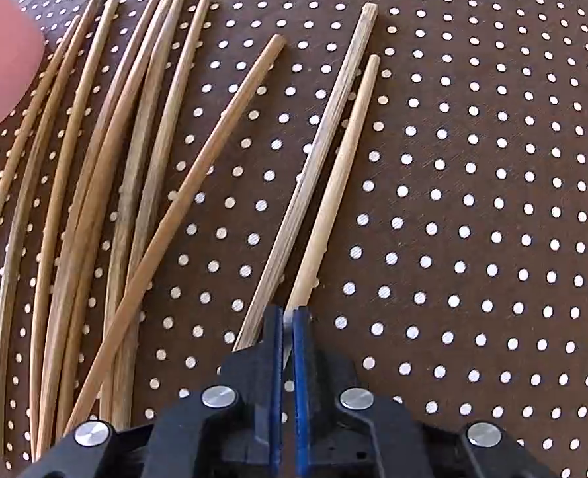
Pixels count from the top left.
I need the actual distance from the point at (260,75) to the point at (358,385), not the on-screen one. Roughly is fine.
Answer:
0.12m
What is the distance between the camera and the point at (317,295)? Roughly is fine.
Answer:
0.13m
In this picture, how far from the camera is the point at (67,191)? Roughly is fine.
Answer:
0.16m
Work out how far the point at (317,295) is from the point at (67,191). Roughly is fine.
Answer:
0.11m
Is the point at (260,75) more distant from the camera than 0.063m?
Answer:
Yes
